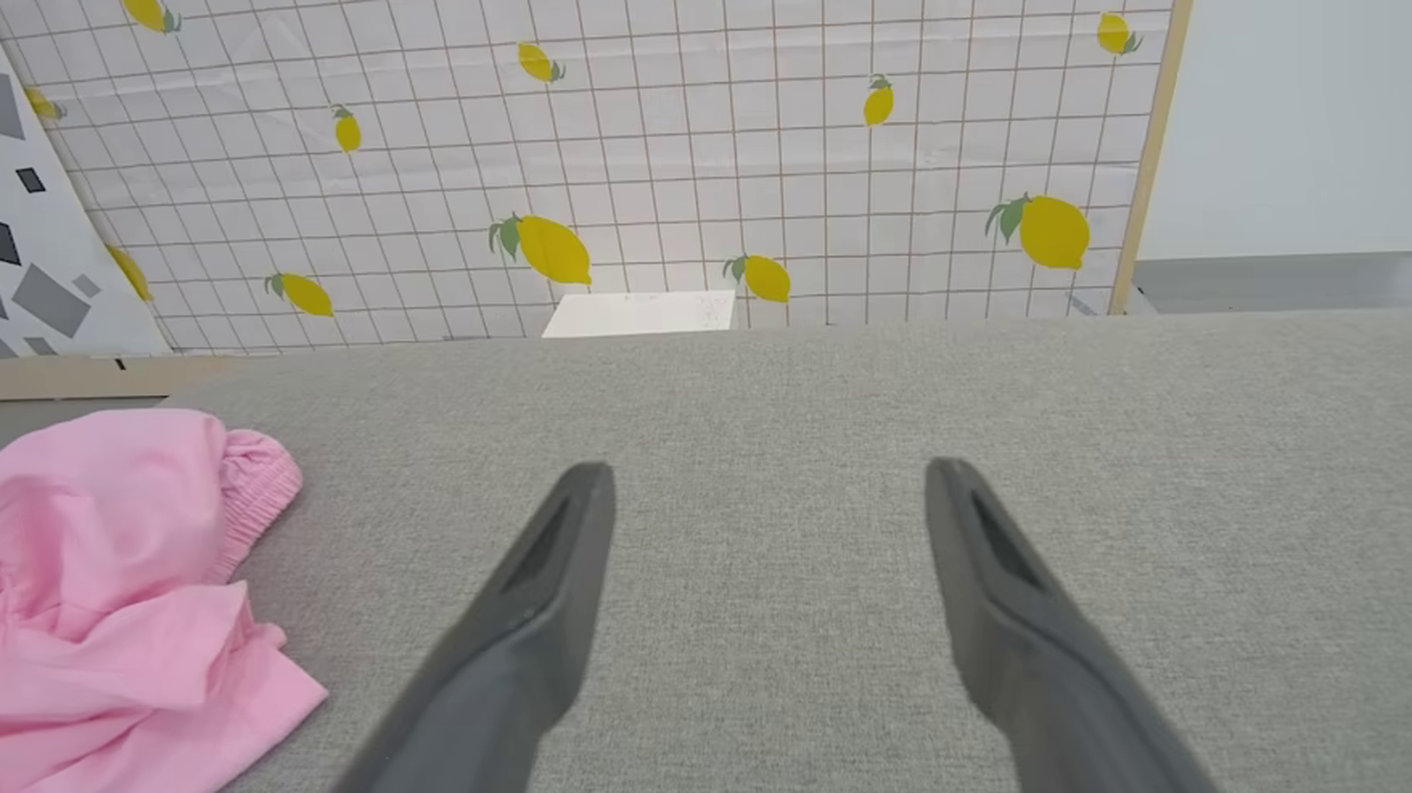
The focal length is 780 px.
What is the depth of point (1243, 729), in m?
0.223
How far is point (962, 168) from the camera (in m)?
0.852
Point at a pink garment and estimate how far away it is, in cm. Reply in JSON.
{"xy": [7, 681], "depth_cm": 21.5}
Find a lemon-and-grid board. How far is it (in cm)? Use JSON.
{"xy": [443, 102], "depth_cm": 84.7}
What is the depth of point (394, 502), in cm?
33.9
